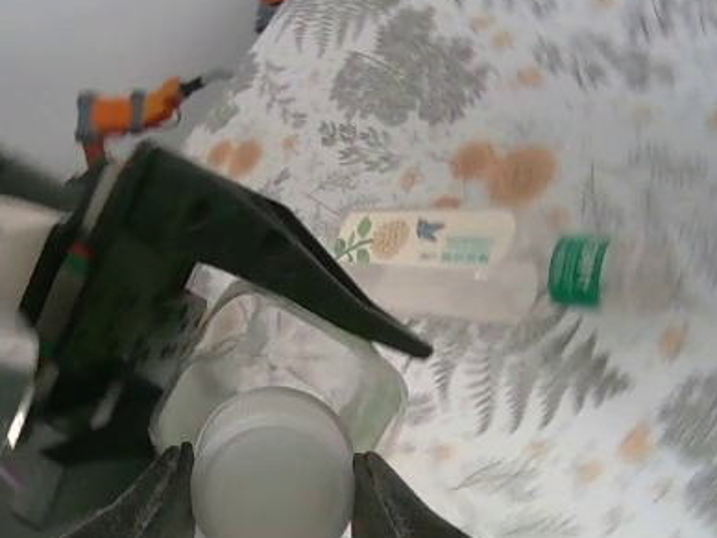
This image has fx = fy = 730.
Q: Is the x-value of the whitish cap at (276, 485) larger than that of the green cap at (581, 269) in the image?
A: No.
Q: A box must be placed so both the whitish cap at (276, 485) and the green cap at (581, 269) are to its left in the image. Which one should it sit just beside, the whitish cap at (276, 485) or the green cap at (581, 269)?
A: The green cap.
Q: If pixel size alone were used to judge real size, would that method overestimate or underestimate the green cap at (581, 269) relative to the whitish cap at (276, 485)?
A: Underestimate.
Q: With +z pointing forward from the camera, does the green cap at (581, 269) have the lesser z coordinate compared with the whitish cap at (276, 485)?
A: No.
